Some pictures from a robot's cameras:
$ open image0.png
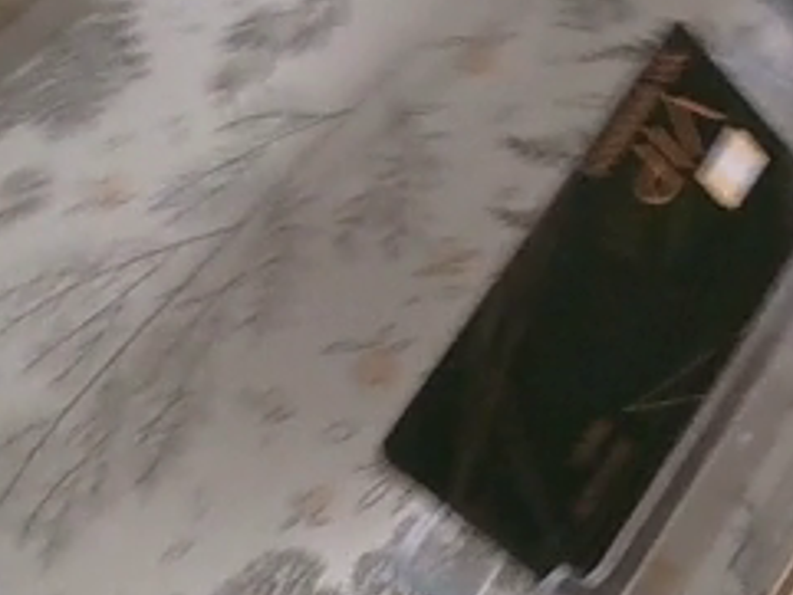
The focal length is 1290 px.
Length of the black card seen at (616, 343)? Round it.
8 centimetres
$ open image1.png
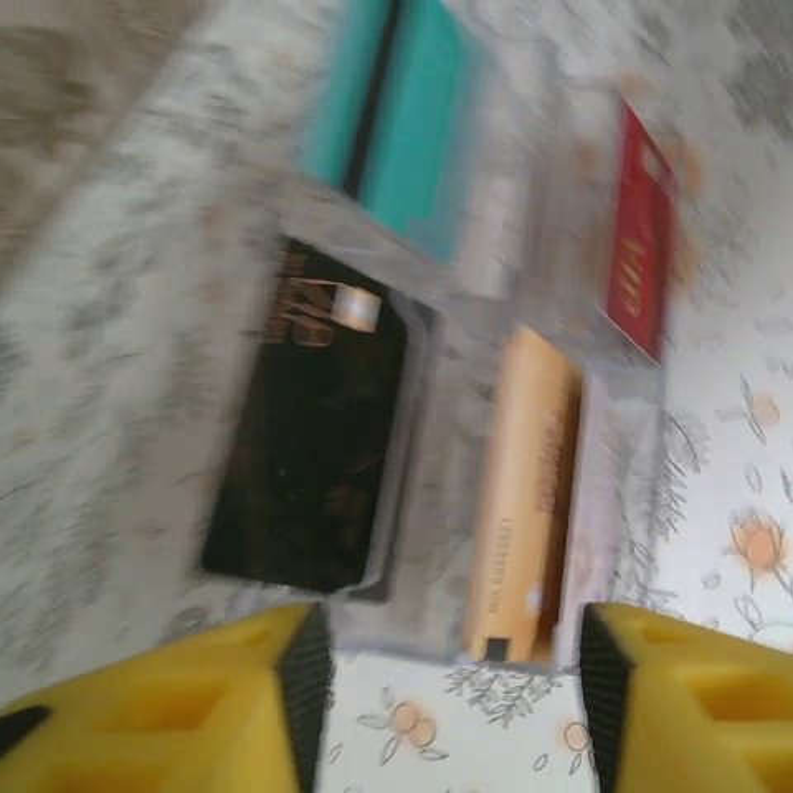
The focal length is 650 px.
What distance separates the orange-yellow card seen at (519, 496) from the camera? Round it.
18 centimetres
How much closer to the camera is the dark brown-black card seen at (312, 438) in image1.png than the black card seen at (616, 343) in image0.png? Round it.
4 centimetres
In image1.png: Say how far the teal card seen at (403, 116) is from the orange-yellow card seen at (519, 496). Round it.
11 centimetres
